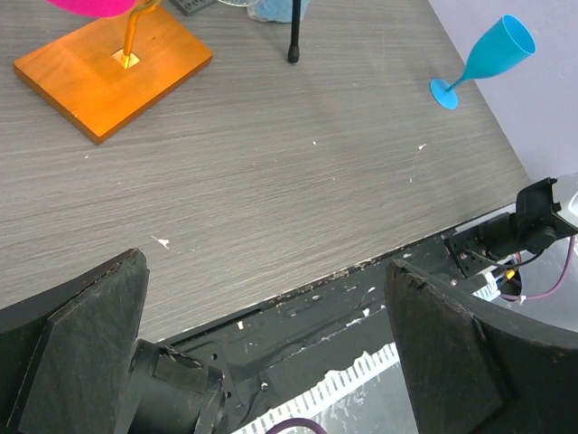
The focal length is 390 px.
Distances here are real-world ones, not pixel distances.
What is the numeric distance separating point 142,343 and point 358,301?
0.315 metres

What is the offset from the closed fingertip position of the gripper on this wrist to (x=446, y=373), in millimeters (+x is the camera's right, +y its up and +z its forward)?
(48, -20, -52)

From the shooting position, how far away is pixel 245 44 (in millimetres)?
605

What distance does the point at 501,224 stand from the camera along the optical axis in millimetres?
639

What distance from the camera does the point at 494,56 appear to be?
0.689 metres

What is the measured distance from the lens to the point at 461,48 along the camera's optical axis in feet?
3.050

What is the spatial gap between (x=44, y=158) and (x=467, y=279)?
24.08 inches

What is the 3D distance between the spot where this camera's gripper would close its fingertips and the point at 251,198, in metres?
0.360

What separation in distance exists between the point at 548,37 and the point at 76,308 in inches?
38.64

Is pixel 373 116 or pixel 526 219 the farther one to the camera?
pixel 373 116

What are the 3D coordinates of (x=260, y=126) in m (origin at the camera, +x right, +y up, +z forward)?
(-0.041, 0.130, 0.557)

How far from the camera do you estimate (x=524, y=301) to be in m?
0.676

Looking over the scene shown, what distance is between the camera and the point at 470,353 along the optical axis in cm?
8.5

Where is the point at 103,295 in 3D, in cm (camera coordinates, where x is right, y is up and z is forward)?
(-5.3, -2.2, 10.9)

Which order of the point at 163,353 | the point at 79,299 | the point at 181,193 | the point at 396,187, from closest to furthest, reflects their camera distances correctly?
the point at 79,299 < the point at 163,353 < the point at 181,193 < the point at 396,187

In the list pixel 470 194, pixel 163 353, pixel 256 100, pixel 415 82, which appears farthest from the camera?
pixel 415 82

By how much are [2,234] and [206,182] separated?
0.219 meters

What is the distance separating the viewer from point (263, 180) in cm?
52.4

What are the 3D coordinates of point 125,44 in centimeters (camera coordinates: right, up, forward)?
(-19.4, 20.3, 45.2)

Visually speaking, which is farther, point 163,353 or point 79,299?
point 163,353

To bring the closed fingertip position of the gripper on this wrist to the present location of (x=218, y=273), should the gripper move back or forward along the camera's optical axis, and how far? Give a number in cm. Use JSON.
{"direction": "forward", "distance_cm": 29.6}

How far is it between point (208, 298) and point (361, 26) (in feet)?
2.039

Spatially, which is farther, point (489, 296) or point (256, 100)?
point (489, 296)

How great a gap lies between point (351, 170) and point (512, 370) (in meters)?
0.548

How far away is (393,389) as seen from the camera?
19.26 inches

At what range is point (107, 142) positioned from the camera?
443 mm

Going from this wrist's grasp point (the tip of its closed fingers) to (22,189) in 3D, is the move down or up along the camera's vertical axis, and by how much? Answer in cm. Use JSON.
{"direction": "up", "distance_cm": 4.7}
